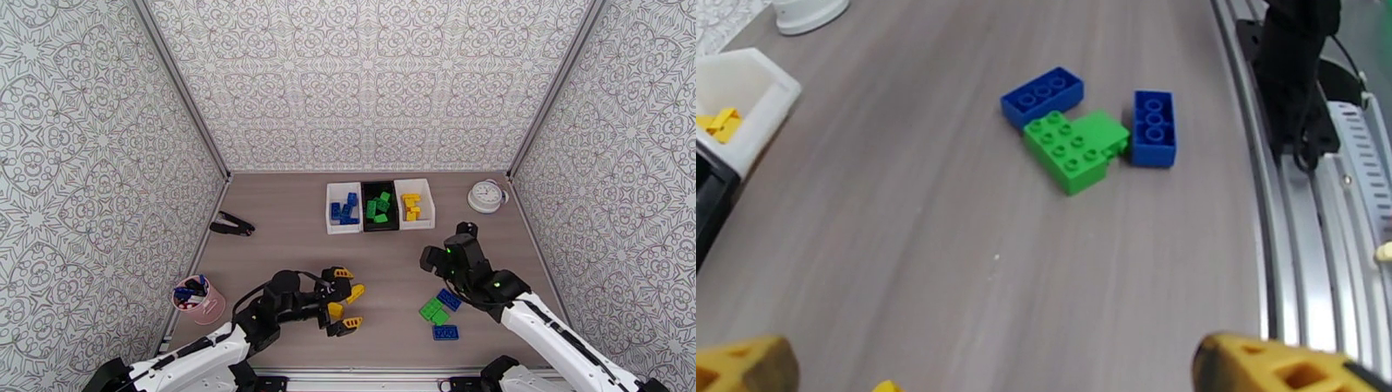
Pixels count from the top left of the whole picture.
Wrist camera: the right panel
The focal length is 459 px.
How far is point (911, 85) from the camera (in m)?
0.440
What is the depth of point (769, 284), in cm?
29.7
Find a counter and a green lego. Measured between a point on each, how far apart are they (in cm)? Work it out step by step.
Counter: pixel (910, 247), depth ≈ 30.4 cm
Green lego: pixel (1076, 148), depth ≈ 31.9 cm
Gap in the image plane ≈ 13.4 cm
Depth gap = 31.9 - 30.4 = 1.5 cm
Total distance = √(gap in the image plane² + depth gap²) = √(13.4² + 1.5²) = 13.5 cm
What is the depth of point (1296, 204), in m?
0.269
